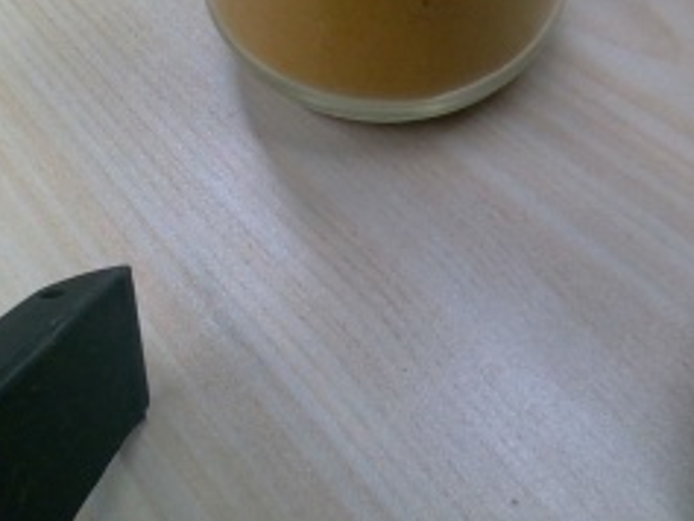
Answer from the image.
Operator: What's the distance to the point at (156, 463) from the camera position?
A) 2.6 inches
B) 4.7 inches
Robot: B
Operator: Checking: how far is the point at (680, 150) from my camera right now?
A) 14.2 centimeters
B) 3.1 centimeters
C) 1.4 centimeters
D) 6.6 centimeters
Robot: A
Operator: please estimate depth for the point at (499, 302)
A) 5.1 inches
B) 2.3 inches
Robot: A
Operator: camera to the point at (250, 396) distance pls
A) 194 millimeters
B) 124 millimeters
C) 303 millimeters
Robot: B
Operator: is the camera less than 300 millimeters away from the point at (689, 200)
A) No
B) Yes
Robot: B
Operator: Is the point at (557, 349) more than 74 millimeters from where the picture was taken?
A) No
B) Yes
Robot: B
